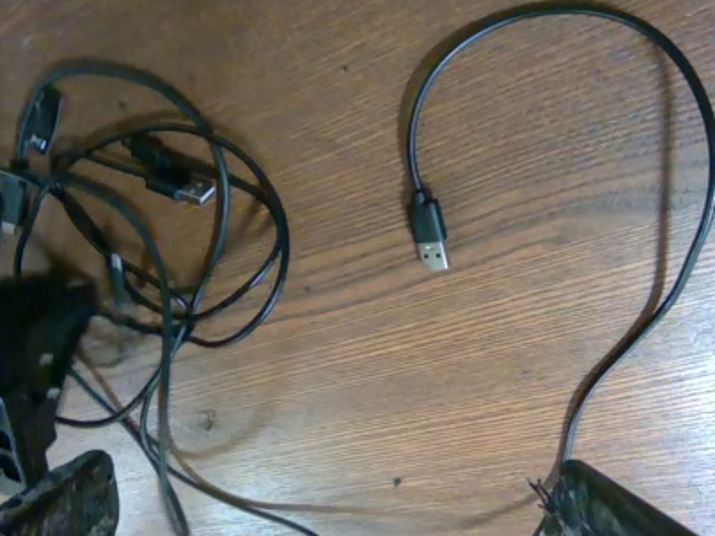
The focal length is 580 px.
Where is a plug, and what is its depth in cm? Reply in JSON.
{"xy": [424, 213], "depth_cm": 23.7}
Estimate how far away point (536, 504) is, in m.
0.28
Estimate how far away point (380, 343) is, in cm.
27.4
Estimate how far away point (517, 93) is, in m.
0.22
